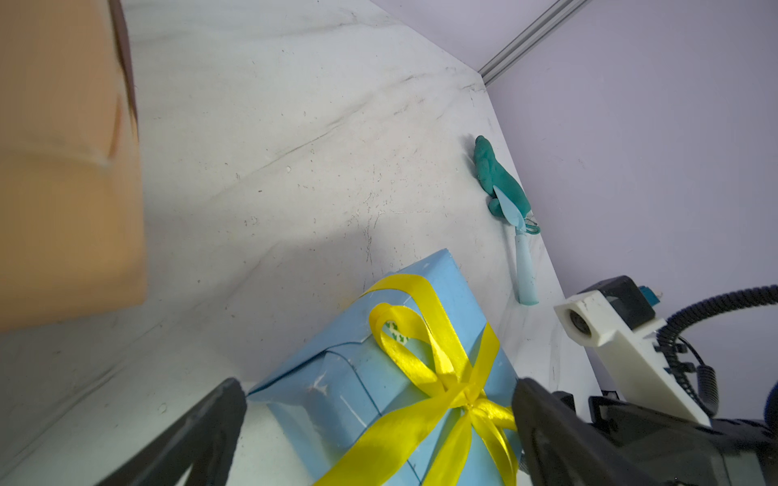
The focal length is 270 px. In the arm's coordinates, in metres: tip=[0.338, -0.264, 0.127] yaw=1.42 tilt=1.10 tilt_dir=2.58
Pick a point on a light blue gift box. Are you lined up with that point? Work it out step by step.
Light blue gift box: at (338, 385)
Spot straight below the gripper: (337, 394)
Gap right in the image ≈ 0.001 m
Gap up in the image ≈ 0.003 m
Image right, in the arm's axes = (cos(yaw), sin(yaw)) = (cos(1.42), sin(1.42)) = (0.150, 0.989)
Image up, in the arm's axes = (-sin(yaw), cos(yaw)) = (-0.989, 0.150)
Move = gap right · image right + gap up · image up = 0.001 · (0.150, 0.989) + 0.003 · (-0.989, 0.150) = (-0.003, 0.001) m
Goal = tip + move = (0.338, -0.264) + (-0.003, 0.001) = (0.335, -0.263) m
Distance to move = √((-0.003)² + 0.001²) = 0.003 m
Lined up (within 0.02 m)? 0.003 < 0.02, so yes
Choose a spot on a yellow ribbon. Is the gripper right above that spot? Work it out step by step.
Yellow ribbon: at (452, 385)
Spot straight below the gripper: (337, 394)
Gap right in the image ≈ 0.066 m
Gap up in the image ≈ 0.004 m
Image right, in the arm's axes = (cos(yaw), sin(yaw)) = (cos(1.42), sin(1.42)) = (0.150, 0.989)
Image up, in the arm's axes = (-sin(yaw), cos(yaw)) = (-0.989, 0.150)
Move = gap right · image right + gap up · image up = 0.066 · (0.150, 0.989) + 0.004 · (-0.989, 0.150) = (0.006, 0.066) m
Goal = tip + move = (0.338, -0.264) + (0.006, 0.066) = (0.344, -0.198) m
Distance to move = √(0.006² + 0.066²) = 0.066 m
Lined up (within 0.02 m)? 0.066 ≥ 0.02, so no
